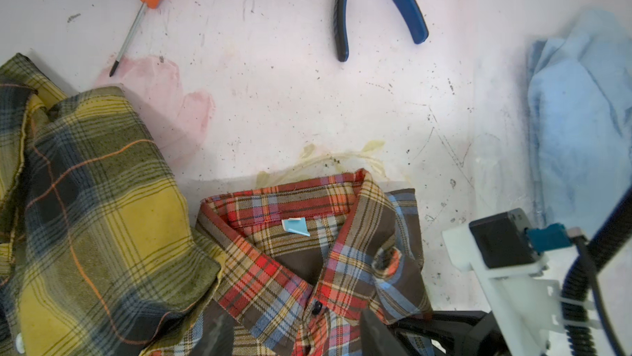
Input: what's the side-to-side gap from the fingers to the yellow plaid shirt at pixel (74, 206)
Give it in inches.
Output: Estimate: 6.4 in left.
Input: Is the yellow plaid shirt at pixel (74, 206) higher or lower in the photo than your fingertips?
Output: The yellow plaid shirt at pixel (74, 206) is higher in the photo.
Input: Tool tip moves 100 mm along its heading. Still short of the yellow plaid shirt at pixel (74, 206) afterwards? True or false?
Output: False.
